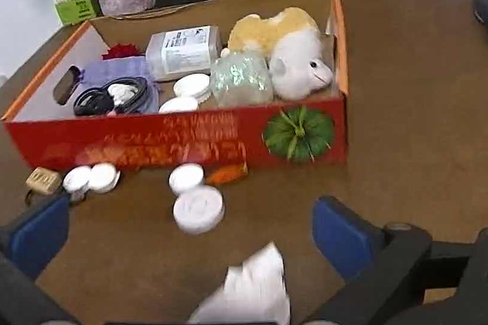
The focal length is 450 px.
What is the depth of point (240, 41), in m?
0.49
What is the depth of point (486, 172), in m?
0.30
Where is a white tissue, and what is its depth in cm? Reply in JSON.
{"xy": [252, 295], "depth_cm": 24.8}
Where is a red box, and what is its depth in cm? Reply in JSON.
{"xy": [45, 130], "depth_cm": 41.1}
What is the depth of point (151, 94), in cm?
51.0
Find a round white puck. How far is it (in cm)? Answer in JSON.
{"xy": [199, 208], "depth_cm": 34.9}
